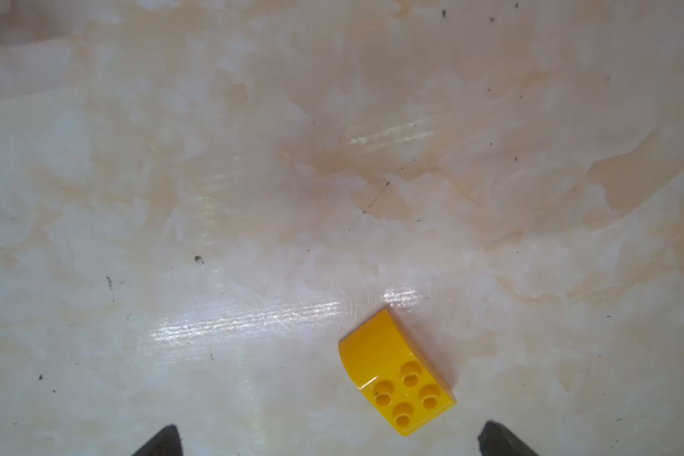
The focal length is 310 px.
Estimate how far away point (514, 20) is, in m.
0.118
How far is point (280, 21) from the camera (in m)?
0.118
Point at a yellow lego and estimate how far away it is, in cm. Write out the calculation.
Pixel: (405, 390)
Edges: (357, 328), (429, 420)
Size in the image = √((429 − 357)² + (420 − 328)²) = 117 px
Actual size ≈ 5.6 cm
Depth = focal length × actual size / size in the image = 310 × 5.6 / 117 = 14.8 cm
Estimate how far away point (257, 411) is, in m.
0.177
